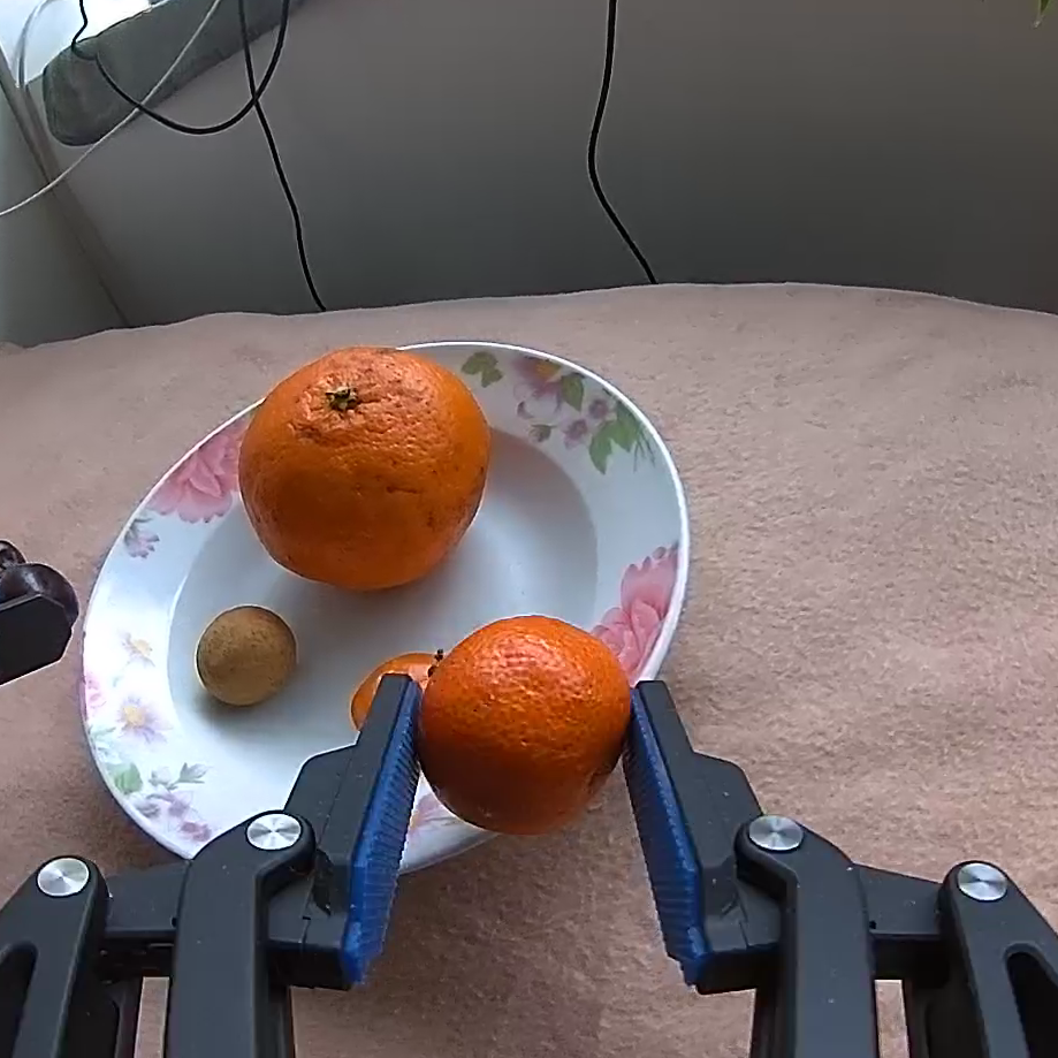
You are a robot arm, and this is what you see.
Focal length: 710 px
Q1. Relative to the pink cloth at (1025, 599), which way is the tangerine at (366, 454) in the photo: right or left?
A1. left

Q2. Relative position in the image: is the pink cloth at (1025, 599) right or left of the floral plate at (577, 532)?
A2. right

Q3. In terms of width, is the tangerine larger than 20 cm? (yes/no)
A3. no

